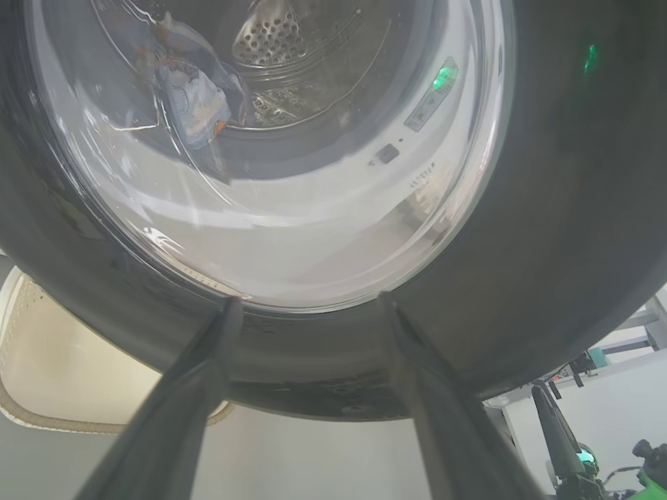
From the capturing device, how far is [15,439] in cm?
37.3

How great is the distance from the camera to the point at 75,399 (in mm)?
417

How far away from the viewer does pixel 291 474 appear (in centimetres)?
61.5

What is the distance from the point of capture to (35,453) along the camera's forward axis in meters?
0.378

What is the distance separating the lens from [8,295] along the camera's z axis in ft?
1.105

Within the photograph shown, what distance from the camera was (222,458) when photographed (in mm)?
541

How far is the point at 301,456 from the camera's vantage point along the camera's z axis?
0.641 metres

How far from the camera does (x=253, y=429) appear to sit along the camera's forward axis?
24.37 inches

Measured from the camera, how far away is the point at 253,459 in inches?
22.90
